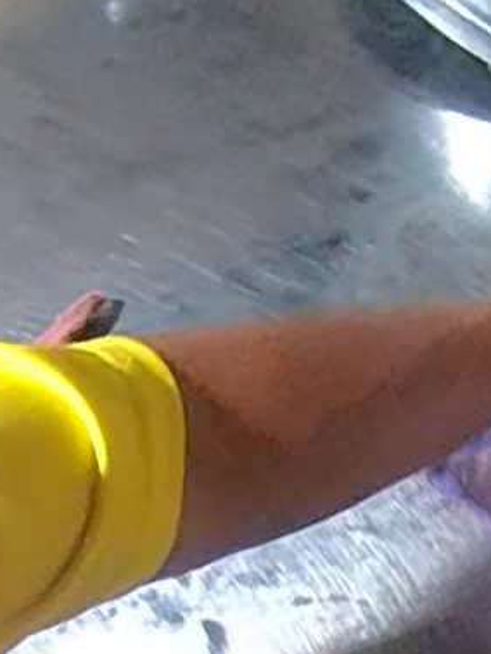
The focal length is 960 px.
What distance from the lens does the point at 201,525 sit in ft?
1.164

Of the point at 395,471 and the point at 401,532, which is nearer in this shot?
the point at 395,471

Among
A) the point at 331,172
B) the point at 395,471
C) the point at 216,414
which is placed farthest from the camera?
the point at 331,172

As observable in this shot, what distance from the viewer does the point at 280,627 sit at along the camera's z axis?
505 mm

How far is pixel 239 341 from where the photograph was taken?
34.6 centimetres

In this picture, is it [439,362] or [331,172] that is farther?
[331,172]

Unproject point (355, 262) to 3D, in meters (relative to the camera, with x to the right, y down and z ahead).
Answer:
(0.075, -0.044, 0.653)

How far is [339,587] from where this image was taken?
51.1 cm

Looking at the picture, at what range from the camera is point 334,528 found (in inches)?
20.65

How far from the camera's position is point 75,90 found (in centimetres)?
78.4

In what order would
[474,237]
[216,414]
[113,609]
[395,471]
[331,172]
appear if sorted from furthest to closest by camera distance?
[331,172], [474,237], [113,609], [395,471], [216,414]

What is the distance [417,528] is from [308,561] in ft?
0.209

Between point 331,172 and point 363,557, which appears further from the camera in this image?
point 331,172

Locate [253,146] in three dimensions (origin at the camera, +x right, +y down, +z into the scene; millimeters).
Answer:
(6, -139, 750)

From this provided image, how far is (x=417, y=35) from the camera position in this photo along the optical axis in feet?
2.509

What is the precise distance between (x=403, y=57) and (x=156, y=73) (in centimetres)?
20.5

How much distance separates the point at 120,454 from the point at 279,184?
1.445ft

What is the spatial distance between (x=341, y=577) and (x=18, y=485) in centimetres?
30.0

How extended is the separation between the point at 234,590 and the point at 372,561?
7.7 cm

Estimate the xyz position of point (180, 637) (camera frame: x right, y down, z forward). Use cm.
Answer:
(-3.4, 16.3, 50.3)

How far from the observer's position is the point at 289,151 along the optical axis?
2.454 feet

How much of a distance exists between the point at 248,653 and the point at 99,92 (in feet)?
1.576

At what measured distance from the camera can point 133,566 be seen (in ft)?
1.029
